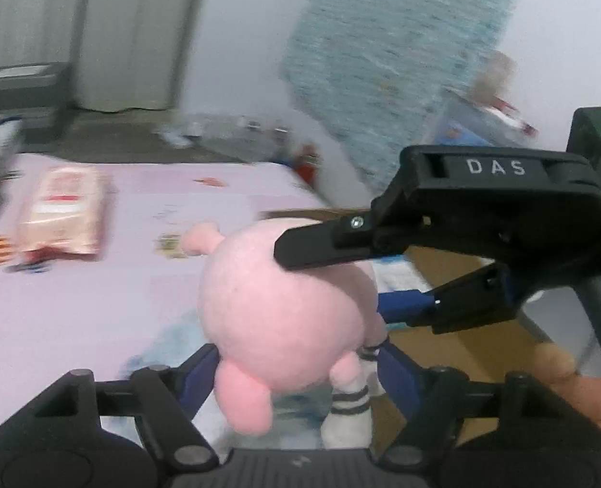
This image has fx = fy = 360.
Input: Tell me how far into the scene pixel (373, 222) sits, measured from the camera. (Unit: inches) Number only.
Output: 4.6
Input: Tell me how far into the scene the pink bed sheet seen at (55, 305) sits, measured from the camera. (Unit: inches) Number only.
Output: 13.8
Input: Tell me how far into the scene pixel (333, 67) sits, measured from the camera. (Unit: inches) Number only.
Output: 63.9
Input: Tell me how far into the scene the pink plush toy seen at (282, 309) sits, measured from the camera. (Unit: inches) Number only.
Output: 5.5
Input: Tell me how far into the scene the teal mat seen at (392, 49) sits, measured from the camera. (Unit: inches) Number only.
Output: 51.0
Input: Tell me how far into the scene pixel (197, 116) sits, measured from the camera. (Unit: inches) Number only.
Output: 81.8
